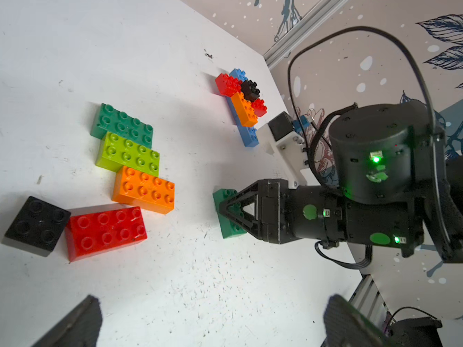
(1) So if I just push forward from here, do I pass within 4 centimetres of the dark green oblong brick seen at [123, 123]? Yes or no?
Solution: no
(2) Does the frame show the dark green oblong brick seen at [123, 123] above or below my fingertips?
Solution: above
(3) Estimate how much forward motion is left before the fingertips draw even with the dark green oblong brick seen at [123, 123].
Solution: 19 centimetres
